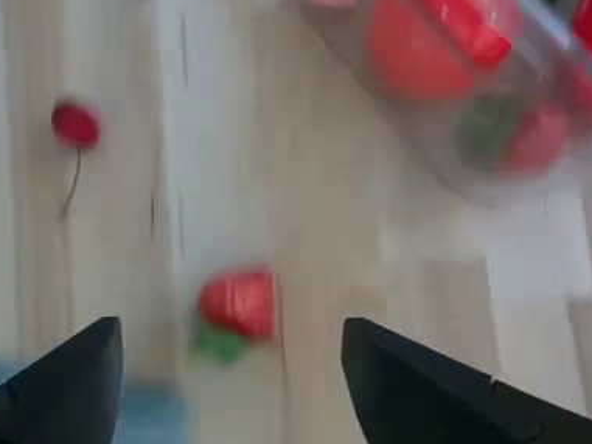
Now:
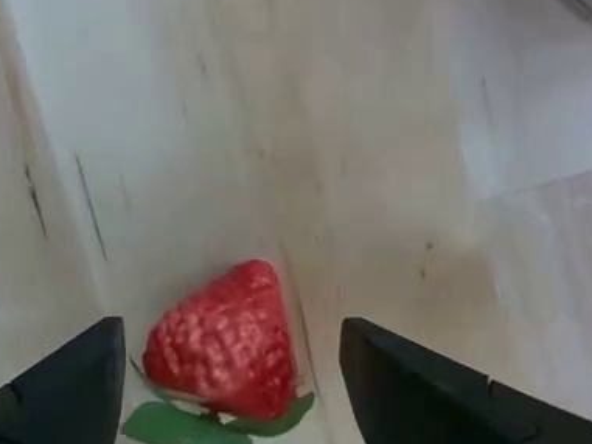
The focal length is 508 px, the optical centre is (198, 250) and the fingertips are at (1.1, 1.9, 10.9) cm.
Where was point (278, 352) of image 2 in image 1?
[266, 311]
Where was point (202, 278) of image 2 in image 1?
[230, 272]
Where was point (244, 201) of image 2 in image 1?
[259, 237]
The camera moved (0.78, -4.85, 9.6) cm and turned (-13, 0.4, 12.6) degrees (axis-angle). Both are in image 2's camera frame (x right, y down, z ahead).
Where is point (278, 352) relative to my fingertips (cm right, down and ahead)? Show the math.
Match in image 1: (266, 311)
Lens distortion: small
Corrected for the turn = (266, 311) rotated by (13, -0.4, -12.6) degrees = (262, 180)
Parallax in y = 180 − 352 = -172 px
Pixels from centre = 180 − 250 = -70 px
Depth = (focal length × move down − pixels from centre × move ahead) / parallax = (508 × (-4.85) − (-70) × 9.6) / (-172) = (-2463.8 − (-672)) / (-172) = -1791.8 / (-172) = 10.4 cm
Right of the camera = (x − centre x) × depth / focal length = (278 − 198) × 10.4 / 508 = 1.6 cm
Down from the camera = (y − centre y) × depth / focal length = (352 − 250) × 10.4 / 508 = 2.1 cm
From the fingertips = (right, down, depth) − fingertips = (1.6, 2.1, 10.4) − (1.1, 1.9, 10.9) = (0.5, 0.2, -0.5) cm
Between the fingers? yes
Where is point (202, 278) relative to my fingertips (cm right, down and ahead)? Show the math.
Match in image 1: (230, 272)
Lens distortion: small
Corrected for the turn = (230, 272) rotated by (13, -0.4, -12.6) degrees = (218, 149)
Parallax in y = 149 − 278 = -129 px
Pixels from centre = 149 − 250 = -101 px
Depth = (focal length × move down − pixels from centre × move ahead) / parallax = (508 × (-4.85) − (-101) × 9.6) / (-129) = (-2463.8 − (-969.6)) / (-129) = -1494.2 / (-129) = 11.6 cm
Right of the camera = (x − centre x) × depth / focal length = (202 − 198) × 11.6 / 508 = 0.1 cm
Down from the camera = (y − centre y) × depth / focal length = (278 − 250) × 11.6 / 508 = 0.6 cm
From the fingertips = (right, down, depth) − fingertips = (0.1, 0.6, 11.6) − (1.1, 1.9, 10.9) = (-1.0, -1.3, 0.7) cm
Between the fingers? maybe
